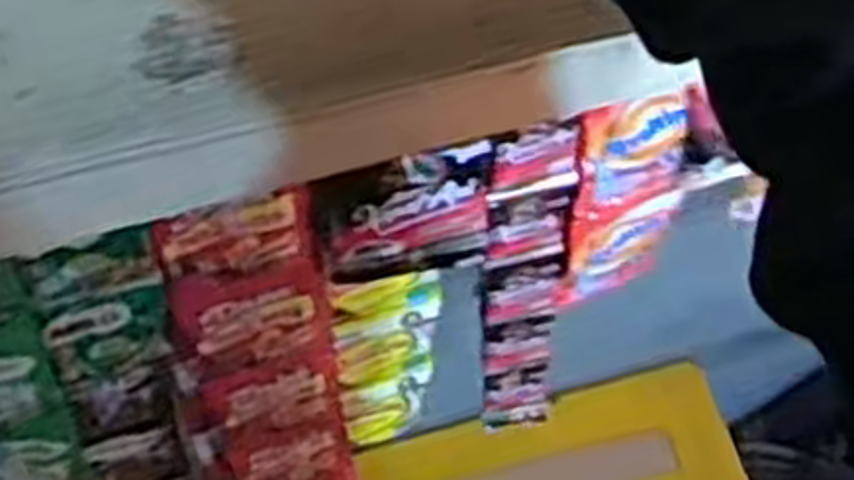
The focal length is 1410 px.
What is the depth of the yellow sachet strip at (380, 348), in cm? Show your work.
Opposite edges: (384, 277), (401, 435)
True size ≈ 11.0 cm
Size in the image = √((401 - 384)² + (435 - 277)²) = 159 px
Distance = focal length · true size / size in the image = 1410 · 11.0 / 159 = 97.5 cm
